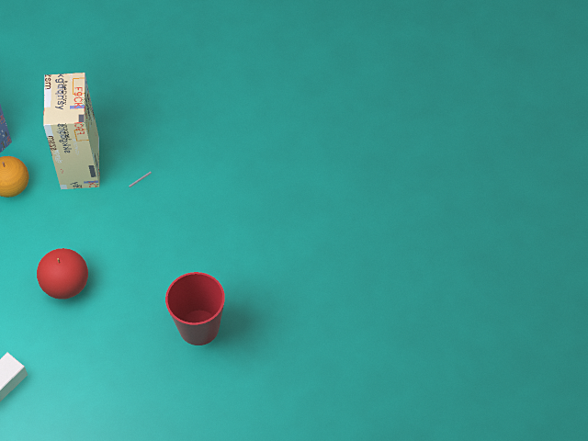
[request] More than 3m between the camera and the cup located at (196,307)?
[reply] No
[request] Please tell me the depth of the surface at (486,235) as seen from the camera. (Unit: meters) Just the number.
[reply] 2.11
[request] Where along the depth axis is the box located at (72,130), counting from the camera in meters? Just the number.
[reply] 2.02
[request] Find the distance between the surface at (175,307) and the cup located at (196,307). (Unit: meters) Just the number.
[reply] 0.05
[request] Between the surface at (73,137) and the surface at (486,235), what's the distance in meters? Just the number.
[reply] 0.62
